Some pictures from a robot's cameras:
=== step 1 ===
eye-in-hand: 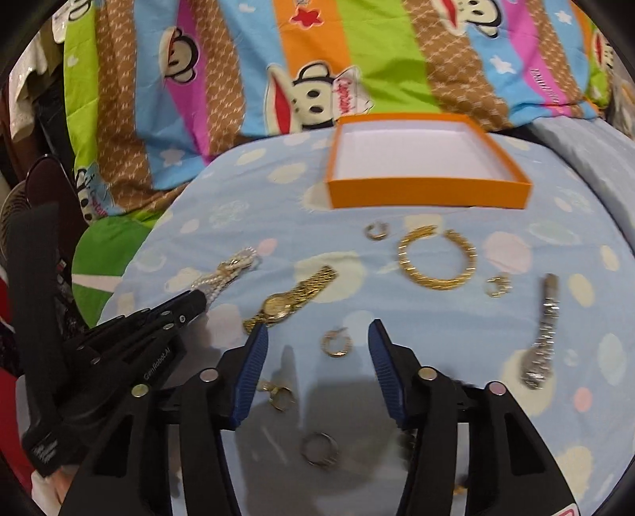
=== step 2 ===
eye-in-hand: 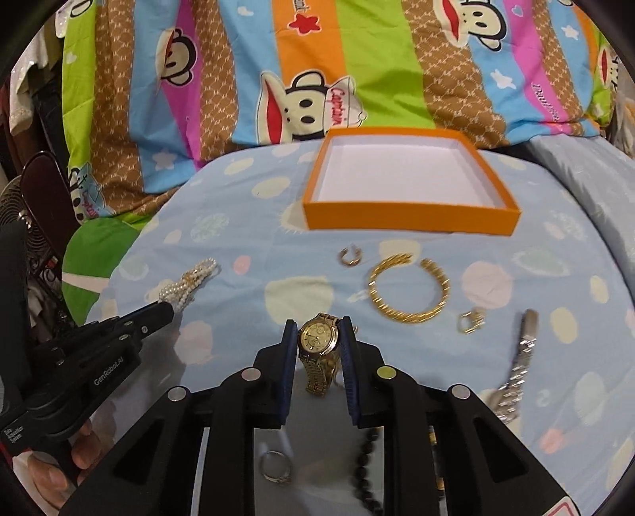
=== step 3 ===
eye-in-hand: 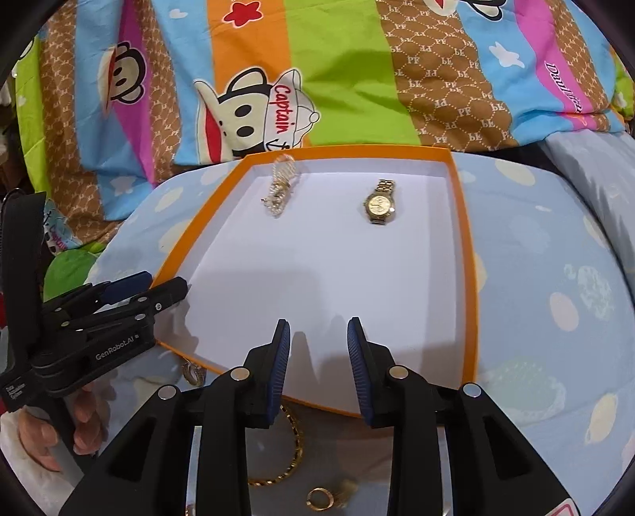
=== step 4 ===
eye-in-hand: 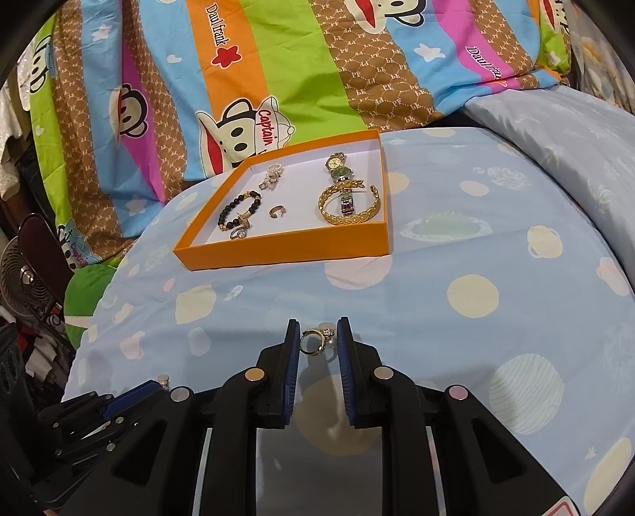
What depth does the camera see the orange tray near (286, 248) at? around 188 mm
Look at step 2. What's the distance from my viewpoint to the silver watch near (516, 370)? around 114 mm
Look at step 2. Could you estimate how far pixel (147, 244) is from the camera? around 273 mm
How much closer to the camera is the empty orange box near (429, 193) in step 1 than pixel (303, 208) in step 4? 56 mm
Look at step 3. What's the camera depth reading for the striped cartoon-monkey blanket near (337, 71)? around 270 mm
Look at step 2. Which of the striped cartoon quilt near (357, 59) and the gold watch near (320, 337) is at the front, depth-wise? the gold watch
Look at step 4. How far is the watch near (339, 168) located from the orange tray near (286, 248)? around 140 mm
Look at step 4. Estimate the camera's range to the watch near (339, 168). around 271 mm
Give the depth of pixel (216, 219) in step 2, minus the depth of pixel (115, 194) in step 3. -141 mm
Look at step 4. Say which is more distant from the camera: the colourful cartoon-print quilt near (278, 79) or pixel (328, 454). the colourful cartoon-print quilt near (278, 79)
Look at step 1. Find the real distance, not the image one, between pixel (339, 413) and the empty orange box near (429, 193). around 188 mm
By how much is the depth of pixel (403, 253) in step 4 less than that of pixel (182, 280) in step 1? 46 mm
